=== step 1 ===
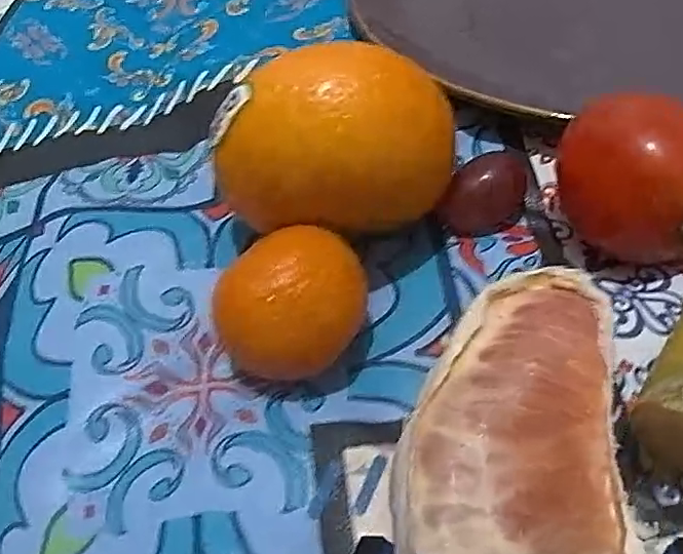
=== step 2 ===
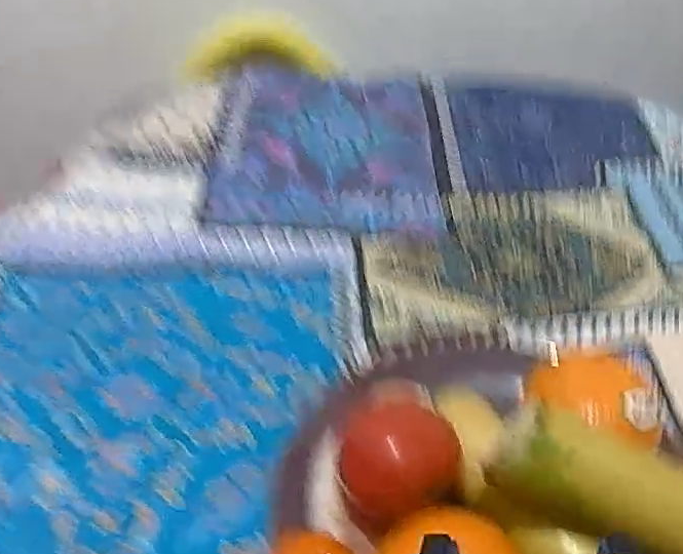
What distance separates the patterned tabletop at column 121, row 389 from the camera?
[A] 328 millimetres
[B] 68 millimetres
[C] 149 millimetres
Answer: A
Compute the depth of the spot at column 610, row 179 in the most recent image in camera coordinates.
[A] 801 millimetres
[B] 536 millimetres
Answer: B
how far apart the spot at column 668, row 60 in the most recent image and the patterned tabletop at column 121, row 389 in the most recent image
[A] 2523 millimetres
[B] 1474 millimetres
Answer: B
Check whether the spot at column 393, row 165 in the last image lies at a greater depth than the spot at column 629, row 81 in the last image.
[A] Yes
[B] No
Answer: B
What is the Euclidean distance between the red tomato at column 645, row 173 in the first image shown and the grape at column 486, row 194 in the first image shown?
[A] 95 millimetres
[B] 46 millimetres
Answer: B
